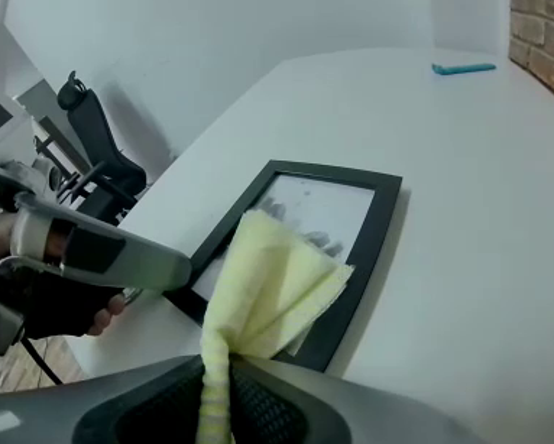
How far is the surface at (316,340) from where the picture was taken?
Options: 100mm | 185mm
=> 100mm
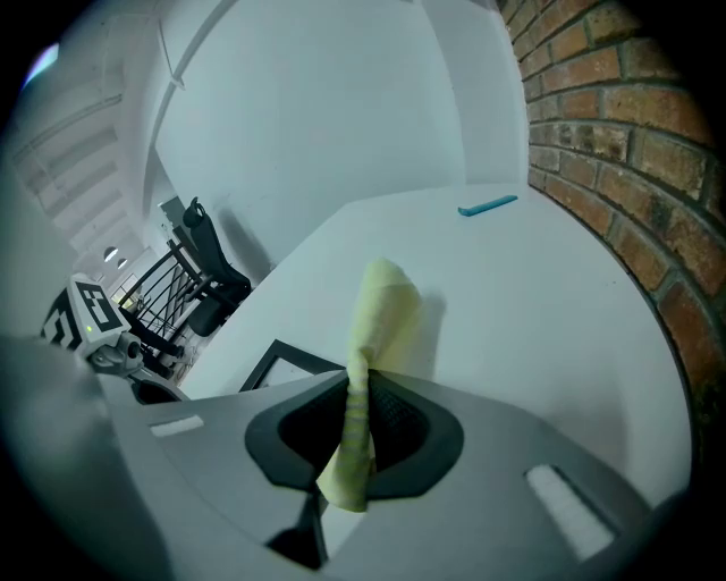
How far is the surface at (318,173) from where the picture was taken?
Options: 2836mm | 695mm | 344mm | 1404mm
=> 695mm
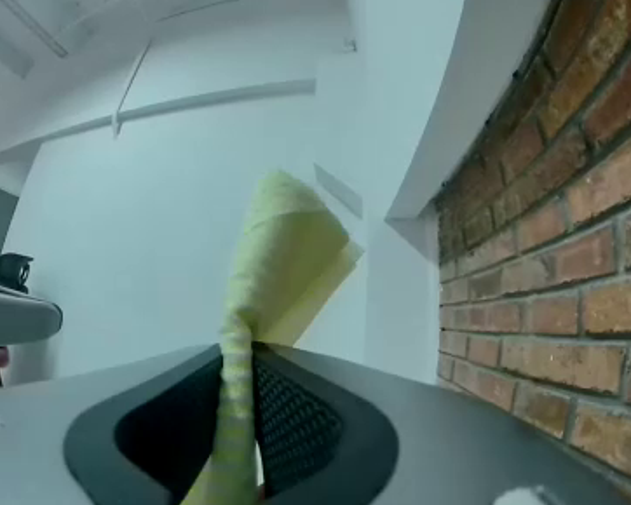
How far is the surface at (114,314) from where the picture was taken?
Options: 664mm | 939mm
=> 939mm
